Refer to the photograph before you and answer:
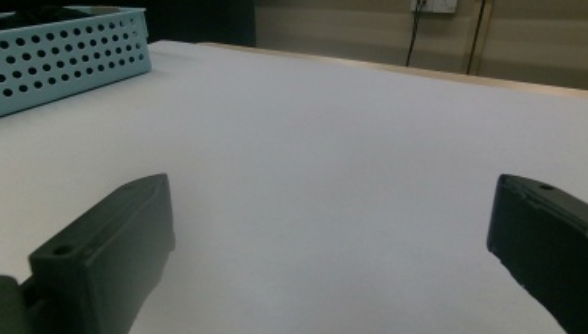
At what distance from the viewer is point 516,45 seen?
4.056 feet

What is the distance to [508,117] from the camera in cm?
32.0

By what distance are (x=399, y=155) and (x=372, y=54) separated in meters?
1.344

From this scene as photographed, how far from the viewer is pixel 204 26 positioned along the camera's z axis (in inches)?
46.80

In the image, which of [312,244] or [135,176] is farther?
[135,176]

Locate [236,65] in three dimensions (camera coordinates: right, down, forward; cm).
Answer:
(-8.4, -14.8, 50.2)

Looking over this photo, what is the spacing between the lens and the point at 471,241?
0.192 metres

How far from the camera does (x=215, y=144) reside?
30.0cm

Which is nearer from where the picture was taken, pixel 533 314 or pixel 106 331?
pixel 106 331

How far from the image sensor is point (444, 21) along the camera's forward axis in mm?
1310

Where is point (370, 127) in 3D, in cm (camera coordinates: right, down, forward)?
(7.1, -3.7, 31.7)

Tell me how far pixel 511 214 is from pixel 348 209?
0.453ft

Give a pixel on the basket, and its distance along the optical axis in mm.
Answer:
(52, 59), 392 mm

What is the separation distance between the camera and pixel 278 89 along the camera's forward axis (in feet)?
1.344

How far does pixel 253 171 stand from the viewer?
0.262 metres

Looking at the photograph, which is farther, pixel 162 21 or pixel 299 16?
pixel 299 16

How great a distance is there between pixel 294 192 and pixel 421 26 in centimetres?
135.7

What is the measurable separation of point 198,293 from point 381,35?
4.830 ft
